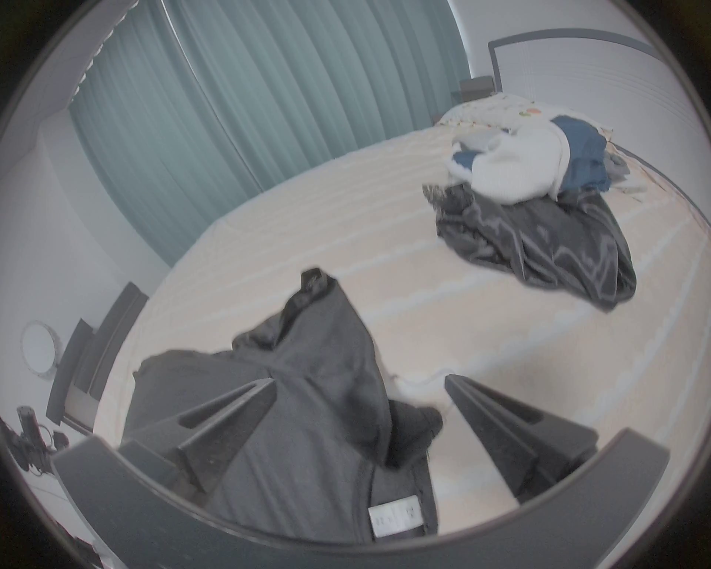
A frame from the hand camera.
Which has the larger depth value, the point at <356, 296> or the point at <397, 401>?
The point at <356, 296>.
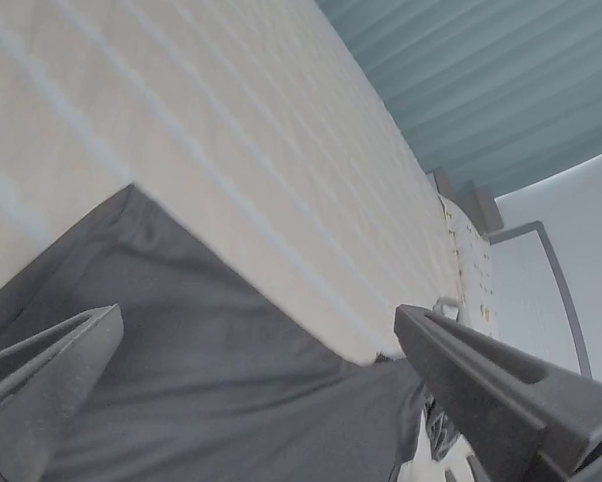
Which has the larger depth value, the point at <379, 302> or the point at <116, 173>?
The point at <379, 302>.
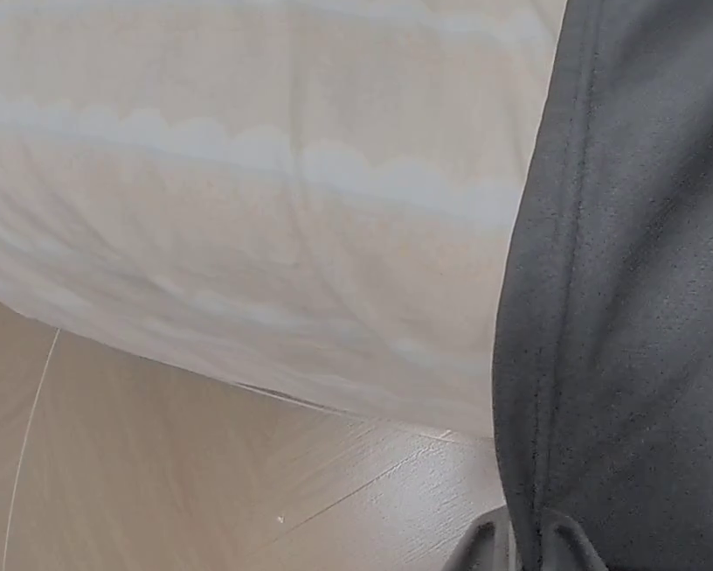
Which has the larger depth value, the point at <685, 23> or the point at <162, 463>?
The point at <162, 463>.
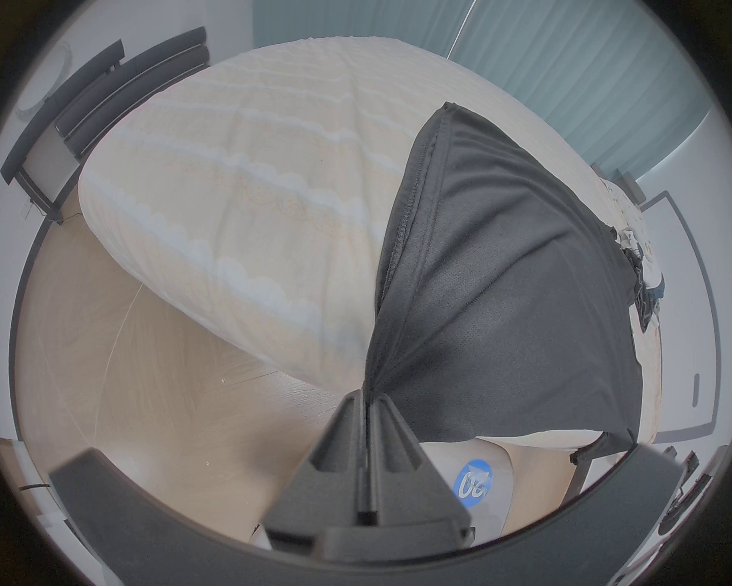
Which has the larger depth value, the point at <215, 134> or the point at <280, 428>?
The point at <280, 428>.
